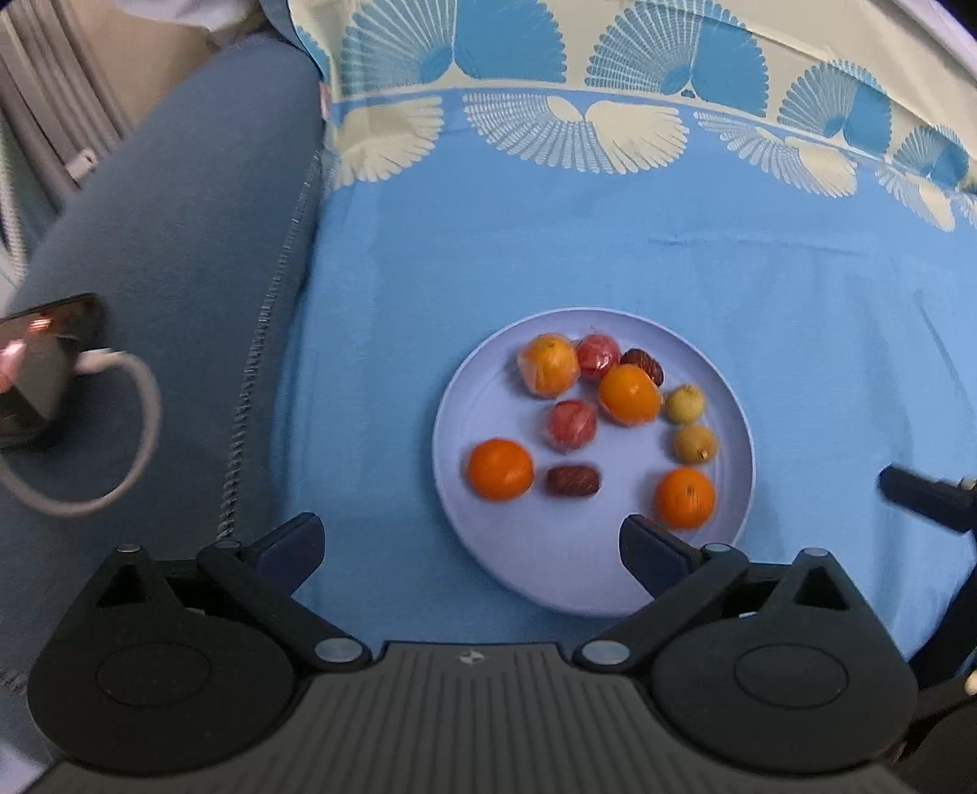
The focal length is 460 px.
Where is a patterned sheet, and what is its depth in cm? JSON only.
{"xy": [758, 178], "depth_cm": 40.9}
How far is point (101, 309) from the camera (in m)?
0.15
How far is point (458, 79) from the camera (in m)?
0.43
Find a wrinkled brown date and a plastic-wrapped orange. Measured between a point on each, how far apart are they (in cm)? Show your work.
Wrinkled brown date: at (565, 480), depth ≈ 25.3 cm
Plastic-wrapped orange: at (629, 395), depth ≈ 26.4 cm
Offset across the image ≈ 6.4 cm
Depth offset = 26.4 - 25.3 = 1.1 cm
Distance = √(offset across the image² + depth offset²) = √(6.4² + 1.1²) = 6.5 cm
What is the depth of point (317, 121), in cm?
40.3
